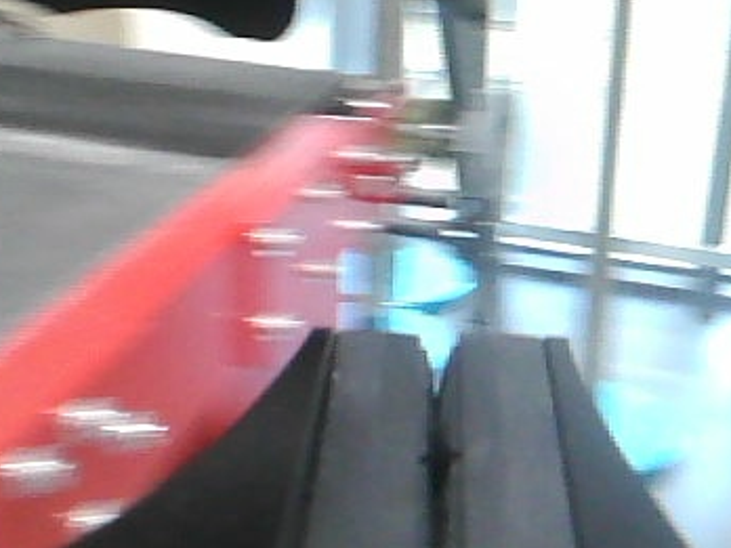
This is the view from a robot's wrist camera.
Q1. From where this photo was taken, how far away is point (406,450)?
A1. Along the camera's viewing axis, point (406,450) is 3.7 inches out.

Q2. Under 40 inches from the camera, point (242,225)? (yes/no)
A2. Yes.

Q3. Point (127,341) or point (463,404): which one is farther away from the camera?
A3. Comparing point (127,341) with point (463,404), the object at greater depth is point (127,341).

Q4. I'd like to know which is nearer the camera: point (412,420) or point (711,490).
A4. Of point (412,420) and point (711,490), the lower depth value goes to point (412,420).

